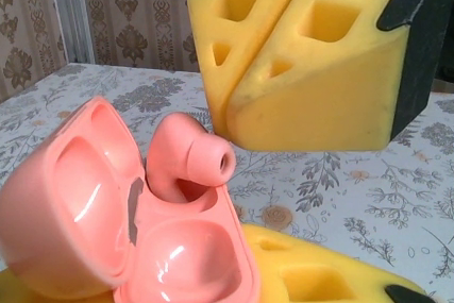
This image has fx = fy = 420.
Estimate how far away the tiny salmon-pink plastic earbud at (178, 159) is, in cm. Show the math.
Physical size ~ 1.9 cm
Edges: (152, 141), (217, 186)
Size in pixels = sqrt((217 - 152)**2 + (186 - 141)**2) = 79 px
Depth = focal length * physical size / size in pixels = 420 * 1.9 / 79 = 10.1 cm
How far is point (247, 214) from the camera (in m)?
0.371
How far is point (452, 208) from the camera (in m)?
0.356
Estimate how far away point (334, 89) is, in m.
0.084
